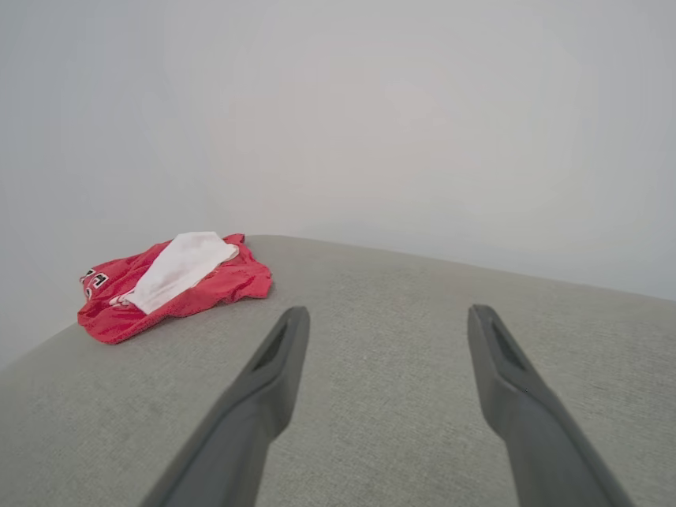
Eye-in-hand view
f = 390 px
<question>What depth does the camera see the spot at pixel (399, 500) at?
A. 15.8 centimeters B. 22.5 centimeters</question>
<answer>B</answer>
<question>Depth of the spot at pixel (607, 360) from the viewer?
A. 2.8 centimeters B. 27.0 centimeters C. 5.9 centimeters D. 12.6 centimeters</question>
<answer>B</answer>
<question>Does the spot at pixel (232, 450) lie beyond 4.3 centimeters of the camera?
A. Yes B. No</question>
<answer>A</answer>
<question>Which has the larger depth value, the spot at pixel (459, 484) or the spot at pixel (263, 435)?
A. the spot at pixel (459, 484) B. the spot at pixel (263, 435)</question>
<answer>A</answer>
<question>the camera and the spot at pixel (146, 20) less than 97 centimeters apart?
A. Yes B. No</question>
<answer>A</answer>
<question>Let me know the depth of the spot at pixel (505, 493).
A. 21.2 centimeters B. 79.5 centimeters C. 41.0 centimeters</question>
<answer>A</answer>
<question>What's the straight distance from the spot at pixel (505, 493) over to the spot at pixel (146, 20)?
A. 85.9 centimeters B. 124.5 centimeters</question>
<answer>A</answer>
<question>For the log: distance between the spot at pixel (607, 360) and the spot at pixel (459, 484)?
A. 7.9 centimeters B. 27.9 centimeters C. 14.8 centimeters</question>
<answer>C</answer>
